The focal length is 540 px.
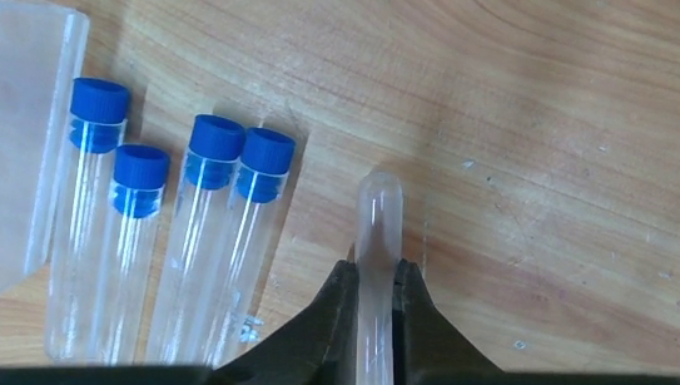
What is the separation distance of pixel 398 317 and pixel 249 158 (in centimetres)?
6.0

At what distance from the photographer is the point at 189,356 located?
0.546ft

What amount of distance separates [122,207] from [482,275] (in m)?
0.099

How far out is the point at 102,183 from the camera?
15.4 centimetres

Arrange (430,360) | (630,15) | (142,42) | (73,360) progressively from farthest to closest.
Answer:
(73,360)
(142,42)
(630,15)
(430,360)

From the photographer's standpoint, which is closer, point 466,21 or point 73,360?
point 466,21

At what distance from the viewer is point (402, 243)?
0.149m

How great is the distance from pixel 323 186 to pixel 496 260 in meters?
0.052

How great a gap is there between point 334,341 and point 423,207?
64mm

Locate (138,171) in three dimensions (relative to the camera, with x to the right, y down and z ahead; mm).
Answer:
(-51, -5, 145)

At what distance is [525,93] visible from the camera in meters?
0.134

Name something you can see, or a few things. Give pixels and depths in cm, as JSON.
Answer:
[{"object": "uncapped tube", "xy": [381, 210], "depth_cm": 14.6}]

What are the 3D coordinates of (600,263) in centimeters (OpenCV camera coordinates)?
(7.2, 2.0, 14.2)

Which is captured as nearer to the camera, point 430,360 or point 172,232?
point 430,360

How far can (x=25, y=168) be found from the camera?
0.481 feet

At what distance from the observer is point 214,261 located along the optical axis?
0.157 m

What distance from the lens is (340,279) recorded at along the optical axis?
12.7cm

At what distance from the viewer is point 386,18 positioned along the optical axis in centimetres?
13.5
